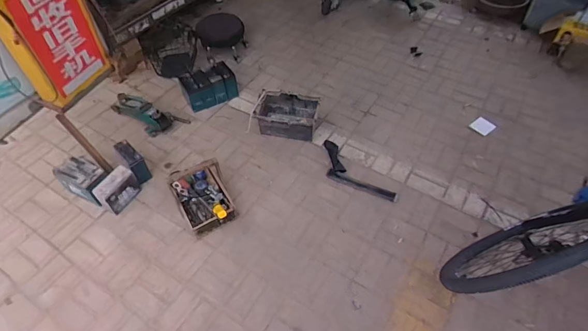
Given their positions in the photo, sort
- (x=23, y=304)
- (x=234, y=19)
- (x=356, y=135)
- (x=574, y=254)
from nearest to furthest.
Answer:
(x=574, y=254), (x=23, y=304), (x=356, y=135), (x=234, y=19)

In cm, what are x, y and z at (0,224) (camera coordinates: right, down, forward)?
(-133.4, 26.7, 164.9)

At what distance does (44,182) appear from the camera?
5.840ft

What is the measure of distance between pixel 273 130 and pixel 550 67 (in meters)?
1.446

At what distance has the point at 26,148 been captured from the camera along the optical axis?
1.889 m

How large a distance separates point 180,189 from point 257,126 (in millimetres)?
512

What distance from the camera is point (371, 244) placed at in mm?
1572

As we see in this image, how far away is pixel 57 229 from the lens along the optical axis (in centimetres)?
162.9

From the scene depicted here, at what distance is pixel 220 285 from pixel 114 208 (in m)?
0.626

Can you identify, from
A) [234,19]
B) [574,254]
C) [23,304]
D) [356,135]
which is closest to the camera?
[574,254]

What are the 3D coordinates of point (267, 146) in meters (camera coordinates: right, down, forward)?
(-0.135, -0.100, 1.875)

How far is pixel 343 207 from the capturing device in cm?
169.5

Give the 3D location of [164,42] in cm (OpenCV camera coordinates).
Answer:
(-82.6, -78.6, 231.1)

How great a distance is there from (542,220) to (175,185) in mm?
1527

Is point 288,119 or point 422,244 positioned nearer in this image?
point 422,244

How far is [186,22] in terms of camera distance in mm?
2549

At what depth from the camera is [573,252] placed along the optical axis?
1154 millimetres

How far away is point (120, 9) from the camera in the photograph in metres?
2.139

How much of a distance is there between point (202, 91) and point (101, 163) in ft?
2.088

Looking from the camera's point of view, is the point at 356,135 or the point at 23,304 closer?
the point at 23,304

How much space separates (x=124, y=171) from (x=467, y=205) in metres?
1.598

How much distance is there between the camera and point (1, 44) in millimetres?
1409
